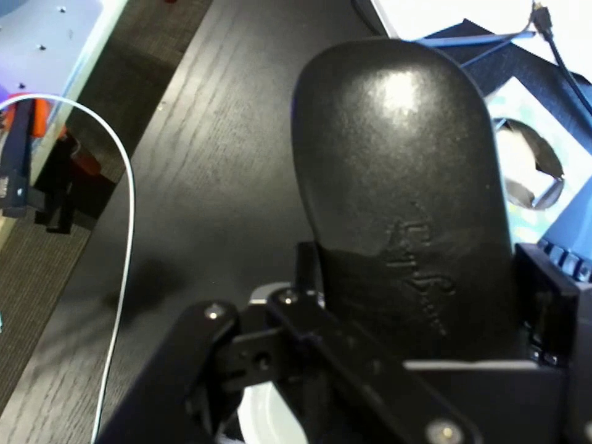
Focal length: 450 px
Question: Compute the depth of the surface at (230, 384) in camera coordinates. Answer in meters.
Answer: 0.115

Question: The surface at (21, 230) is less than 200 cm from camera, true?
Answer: yes

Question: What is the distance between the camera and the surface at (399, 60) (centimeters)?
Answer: 14.2

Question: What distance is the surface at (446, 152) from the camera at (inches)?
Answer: 5.4

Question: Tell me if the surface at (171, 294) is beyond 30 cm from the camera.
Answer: yes

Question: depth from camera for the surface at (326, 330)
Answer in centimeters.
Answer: 10.0

